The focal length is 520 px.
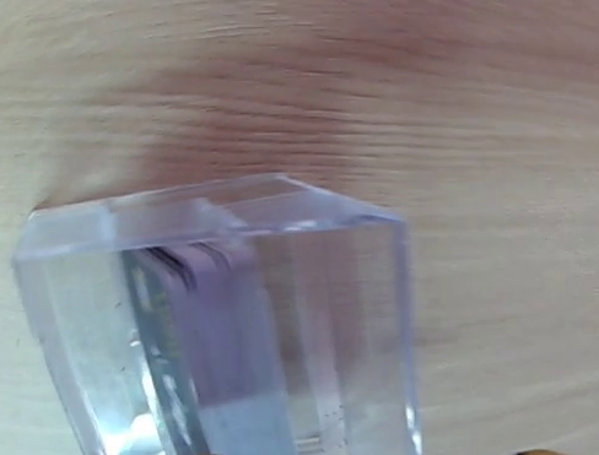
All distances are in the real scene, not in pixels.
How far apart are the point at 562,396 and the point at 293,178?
150mm

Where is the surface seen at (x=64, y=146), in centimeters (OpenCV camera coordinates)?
(-8.0, -2.7, 15.9)

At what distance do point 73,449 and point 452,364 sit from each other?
16.1 centimetres

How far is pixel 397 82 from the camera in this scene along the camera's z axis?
0.162 m

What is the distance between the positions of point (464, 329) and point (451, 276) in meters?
0.023

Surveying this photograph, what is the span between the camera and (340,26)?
0.156m

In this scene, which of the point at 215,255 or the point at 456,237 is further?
the point at 456,237

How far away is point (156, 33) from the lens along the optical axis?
0.501 ft

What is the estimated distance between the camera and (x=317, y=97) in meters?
0.161

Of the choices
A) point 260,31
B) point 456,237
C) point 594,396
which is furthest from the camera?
point 594,396

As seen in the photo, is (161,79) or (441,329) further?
(441,329)

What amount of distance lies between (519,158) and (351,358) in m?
0.094

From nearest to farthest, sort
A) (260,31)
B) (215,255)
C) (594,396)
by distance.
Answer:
(215,255)
(260,31)
(594,396)

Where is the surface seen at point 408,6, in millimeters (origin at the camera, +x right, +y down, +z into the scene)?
(34, -72, 156)

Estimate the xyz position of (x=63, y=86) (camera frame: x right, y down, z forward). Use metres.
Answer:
(-0.080, -0.046, 0.154)

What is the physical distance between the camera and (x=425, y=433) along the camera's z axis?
195 mm

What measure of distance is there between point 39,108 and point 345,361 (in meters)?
0.140

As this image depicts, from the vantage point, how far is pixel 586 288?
18.5 cm

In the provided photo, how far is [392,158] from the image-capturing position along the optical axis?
6.60 inches

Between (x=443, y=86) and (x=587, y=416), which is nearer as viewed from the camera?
(x=443, y=86)

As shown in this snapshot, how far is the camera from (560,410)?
0.199 meters

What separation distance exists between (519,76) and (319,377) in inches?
5.10

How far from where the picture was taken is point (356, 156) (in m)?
0.167
